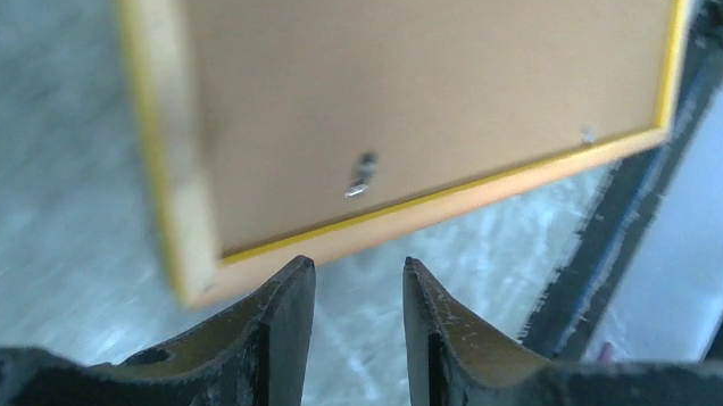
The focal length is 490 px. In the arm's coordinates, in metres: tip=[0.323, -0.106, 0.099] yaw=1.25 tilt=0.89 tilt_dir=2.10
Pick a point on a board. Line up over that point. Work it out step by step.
Board: pixel (457, 60)
Going straight down, the gripper lands at: (248, 209)
Offset right in the image ≈ 0.127 m
Offset up in the image ≈ 0.063 m
Image right, in the arm's axes = (cos(yaw), sin(yaw)) = (cos(1.25), sin(1.25)) = (0.315, 0.949)
Image up, in the arm's axes = (-sin(yaw), cos(yaw)) = (-0.949, 0.315)
Move = offset right × image right + offset up × image up = 0.127 × (0.315, 0.949) + 0.063 × (-0.949, 0.315) = (-0.020, 0.140) m
Target = tip + move = (0.323, -0.106) + (-0.020, 0.140) = (0.303, 0.034) m
Distance to move = √((-0.020)² + 0.140²) = 0.141 m
Lined up to begin with (within 0.02 m)? 0.141 ≥ 0.02, so no
